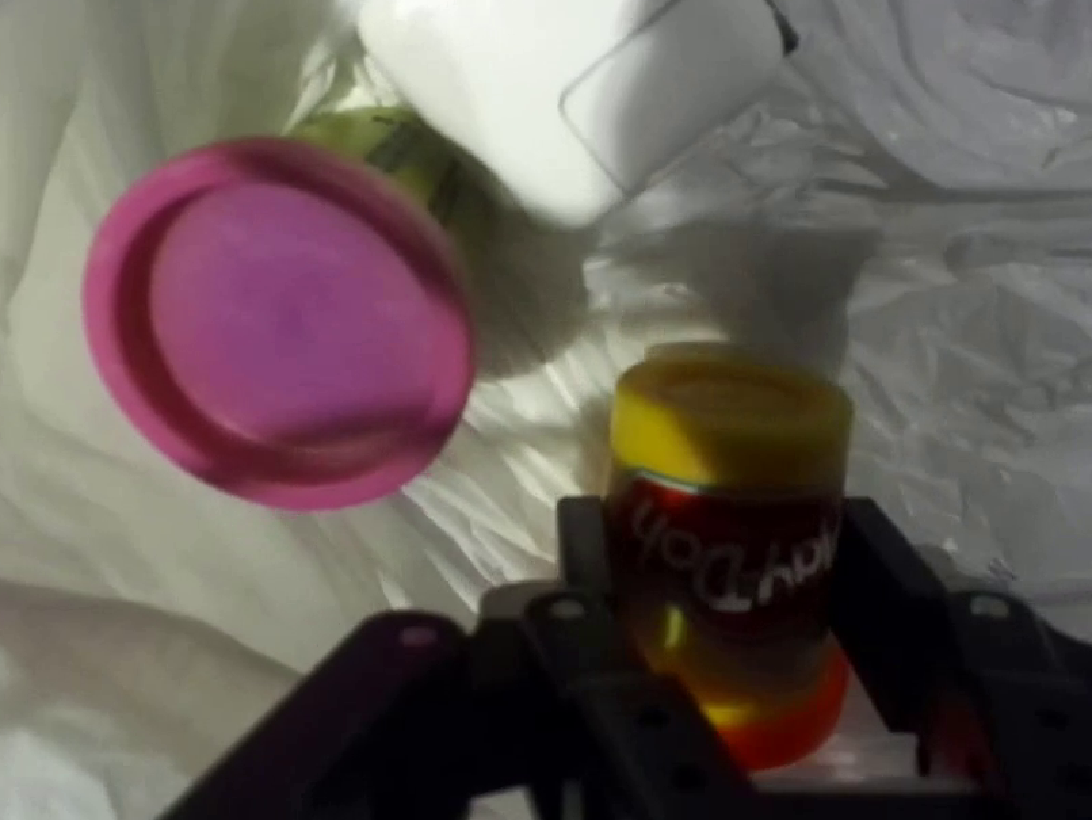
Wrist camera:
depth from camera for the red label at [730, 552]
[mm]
142 mm
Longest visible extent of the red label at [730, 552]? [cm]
3.2 cm
